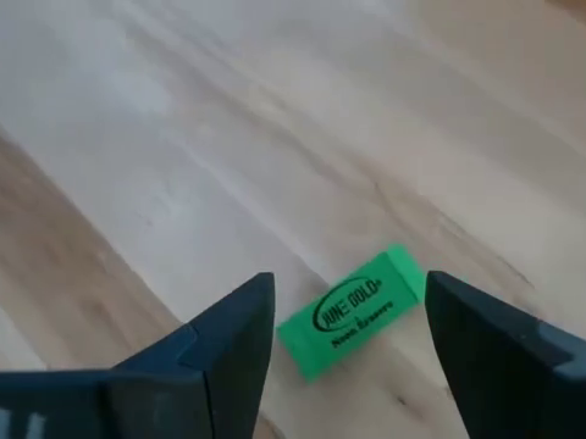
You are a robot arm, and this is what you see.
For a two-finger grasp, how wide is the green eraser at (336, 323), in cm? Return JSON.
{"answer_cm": 2.0}
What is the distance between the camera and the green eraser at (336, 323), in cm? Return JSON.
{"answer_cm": 12.7}
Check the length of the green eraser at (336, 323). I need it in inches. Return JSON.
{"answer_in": 2.0}
